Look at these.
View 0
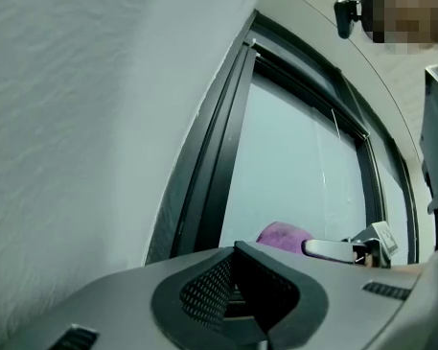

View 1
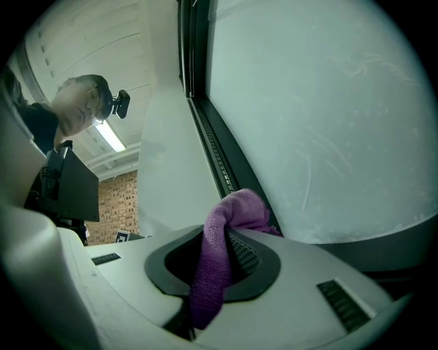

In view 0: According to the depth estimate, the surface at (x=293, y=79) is 0.49 m from the camera.
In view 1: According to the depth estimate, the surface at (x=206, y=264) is 0.07 m from the camera.
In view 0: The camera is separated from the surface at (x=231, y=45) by 0.38 m.
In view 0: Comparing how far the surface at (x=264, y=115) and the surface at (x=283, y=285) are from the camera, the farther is the surface at (x=264, y=115).
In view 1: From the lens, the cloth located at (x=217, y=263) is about 0.07 m away.
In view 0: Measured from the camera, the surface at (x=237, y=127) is 0.29 m away.
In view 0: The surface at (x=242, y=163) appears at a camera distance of 0.36 m.
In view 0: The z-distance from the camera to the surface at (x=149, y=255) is 0.17 m.
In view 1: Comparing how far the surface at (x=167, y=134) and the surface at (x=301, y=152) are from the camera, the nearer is the surface at (x=301, y=152).
